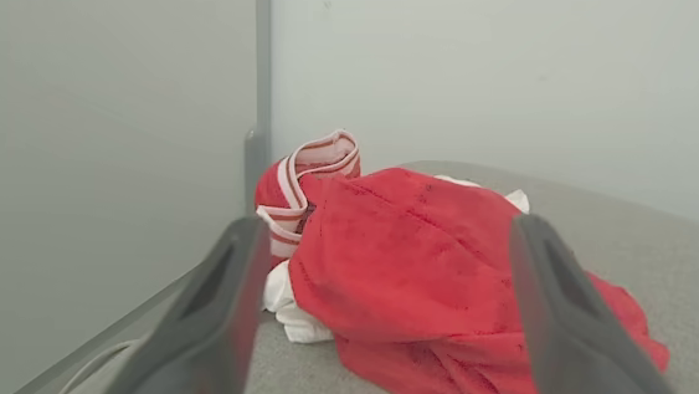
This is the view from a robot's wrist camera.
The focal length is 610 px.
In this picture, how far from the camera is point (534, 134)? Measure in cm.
70.1

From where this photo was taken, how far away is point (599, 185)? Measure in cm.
67.7

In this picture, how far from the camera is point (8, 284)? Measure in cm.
62.8

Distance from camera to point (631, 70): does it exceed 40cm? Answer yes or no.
yes

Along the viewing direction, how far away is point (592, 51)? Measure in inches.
24.8

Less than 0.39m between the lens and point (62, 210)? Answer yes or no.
no

